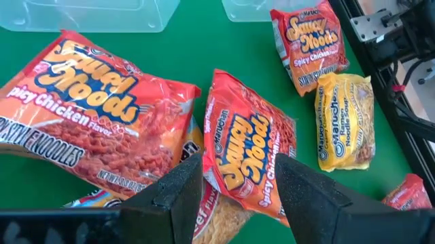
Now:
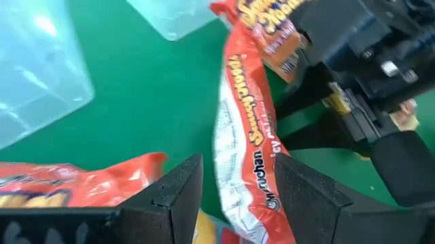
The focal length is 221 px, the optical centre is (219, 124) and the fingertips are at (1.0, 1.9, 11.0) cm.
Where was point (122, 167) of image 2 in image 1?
[174, 84]
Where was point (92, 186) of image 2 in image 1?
[153, 85]
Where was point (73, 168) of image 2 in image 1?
[138, 69]
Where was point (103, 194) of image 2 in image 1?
[159, 93]
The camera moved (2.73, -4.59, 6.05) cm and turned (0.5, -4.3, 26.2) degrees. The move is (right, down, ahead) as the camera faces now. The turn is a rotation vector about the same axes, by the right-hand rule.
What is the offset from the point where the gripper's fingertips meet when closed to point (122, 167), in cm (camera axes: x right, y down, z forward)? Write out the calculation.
Same point in image 1: (174, 84)
Lens distortion: small
Corrected for the turn = (174, 84) rotated by (-0.5, 4.3, -26.2) degrees = (178, 106)
Parallax in y = 106 − 167 = -61 px
Pixels from centre = 106 − 124 = -18 px
Depth = (focal length × move down − pixels from centre × move ahead) / parallax = (221 × (-4.59) − (-18) × 6.05) / (-61) = (-1014.39 − (-108.9)) / (-61) = -905.49 / (-61) = 14.8 cm
Right of the camera ≈ -6.6 cm
Down from the camera ≈ 3.0 cm
From the fingertips = (right, down, depth) − fingertips = (-6.6, 3.0, 14.8) − (1.0, 1.9, 11.0) = (-7.6, 1.1, 3.8) cm
Between the fingers? no
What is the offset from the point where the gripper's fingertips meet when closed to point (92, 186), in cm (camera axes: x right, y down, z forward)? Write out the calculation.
Same point in image 1: (153, 85)
Lens distortion: small
Corrected for the turn = (153, 85) rotated by (-0.5, 4.3, -26.2) degrees = (161, 116)
Parallax in y = 116 − 186 = -70 px
Pixels from centre = 116 − 124 = -8 px
Depth = (focal length × move down − pixels from centre × move ahead) / parallax = (221 × (-4.59) − (-8) × 6.05) / (-70) = (-1014.39 − (-48.4)) / (-70) = -965.99 / (-70) = 13.8 cm
Right of the camera = (x − centre x) × depth / focal length = (92 − 219) × 13.8 / 221 = -7.9 cm
Down from the camera = (y − centre y) × depth / focal length = (186 − 124) × 13.8 / 221 = 3.9 cm
From the fingertips = (right, down, depth) − fingertips = (-7.9, 3.9, 13.8) − (1.0, 1.9, 11.0) = (-8.9, 2.0, 2.8) cm
Between the fingers? no
